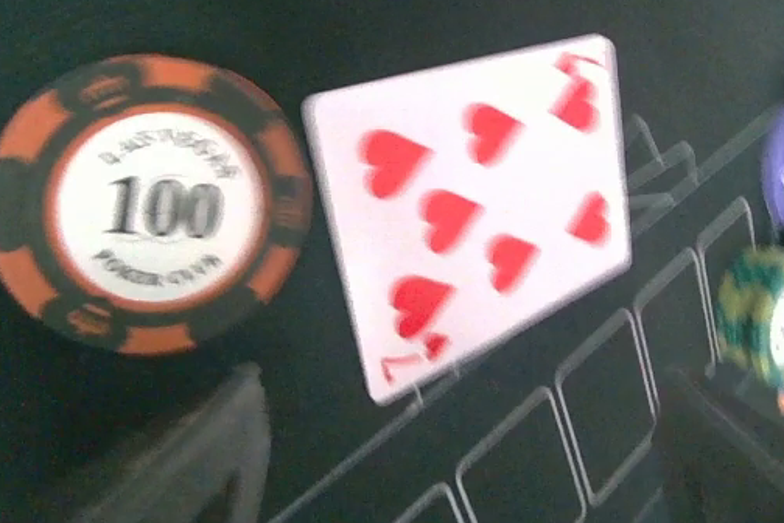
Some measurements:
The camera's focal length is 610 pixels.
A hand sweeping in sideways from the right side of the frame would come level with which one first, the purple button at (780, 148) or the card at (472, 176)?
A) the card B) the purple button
B)
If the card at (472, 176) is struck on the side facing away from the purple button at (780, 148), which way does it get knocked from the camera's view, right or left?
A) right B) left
A)
